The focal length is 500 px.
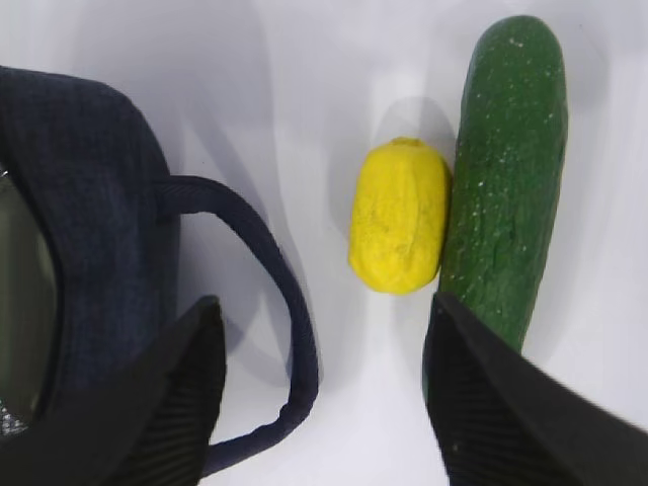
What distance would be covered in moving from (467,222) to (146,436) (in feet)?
0.54

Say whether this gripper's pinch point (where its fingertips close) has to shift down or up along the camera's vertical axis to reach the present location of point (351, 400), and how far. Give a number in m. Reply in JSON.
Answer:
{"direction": "down", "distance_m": 0.071}

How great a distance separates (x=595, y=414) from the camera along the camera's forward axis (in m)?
0.07

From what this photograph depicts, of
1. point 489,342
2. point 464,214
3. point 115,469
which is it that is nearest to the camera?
point 115,469

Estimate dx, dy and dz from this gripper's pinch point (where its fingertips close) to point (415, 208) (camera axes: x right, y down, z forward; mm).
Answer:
(39, -32, 91)

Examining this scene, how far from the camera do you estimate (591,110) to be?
8.52 inches

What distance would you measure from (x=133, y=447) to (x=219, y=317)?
4.8cm

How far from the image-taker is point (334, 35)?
0.27 meters

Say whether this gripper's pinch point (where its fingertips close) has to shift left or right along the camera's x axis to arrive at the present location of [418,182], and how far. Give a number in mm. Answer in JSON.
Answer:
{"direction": "right", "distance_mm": 40}

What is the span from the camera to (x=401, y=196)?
21.4cm

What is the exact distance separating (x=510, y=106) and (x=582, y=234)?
6.8 centimetres

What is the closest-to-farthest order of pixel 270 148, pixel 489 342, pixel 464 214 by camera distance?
pixel 489 342 < pixel 464 214 < pixel 270 148

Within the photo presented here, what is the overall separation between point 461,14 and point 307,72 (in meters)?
0.09

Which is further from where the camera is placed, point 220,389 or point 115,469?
point 220,389

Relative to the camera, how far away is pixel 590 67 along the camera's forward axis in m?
0.22

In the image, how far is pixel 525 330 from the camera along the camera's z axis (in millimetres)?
208

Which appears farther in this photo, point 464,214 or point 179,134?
point 179,134

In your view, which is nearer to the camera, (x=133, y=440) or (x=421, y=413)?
(x=133, y=440)

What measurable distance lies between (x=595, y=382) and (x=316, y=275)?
144mm

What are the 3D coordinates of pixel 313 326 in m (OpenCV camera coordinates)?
(-0.008, 0.058, 0.284)

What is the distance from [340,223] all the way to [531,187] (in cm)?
10.9

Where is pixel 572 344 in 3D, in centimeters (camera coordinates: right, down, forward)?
(10.9, 5.3, 22.2)

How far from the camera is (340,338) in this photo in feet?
0.90

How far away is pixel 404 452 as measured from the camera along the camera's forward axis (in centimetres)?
26.0

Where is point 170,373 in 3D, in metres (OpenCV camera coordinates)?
(-0.026, 0.025, 0.083)

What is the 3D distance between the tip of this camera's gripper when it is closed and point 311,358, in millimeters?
171

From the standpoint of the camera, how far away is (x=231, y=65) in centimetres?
30.5
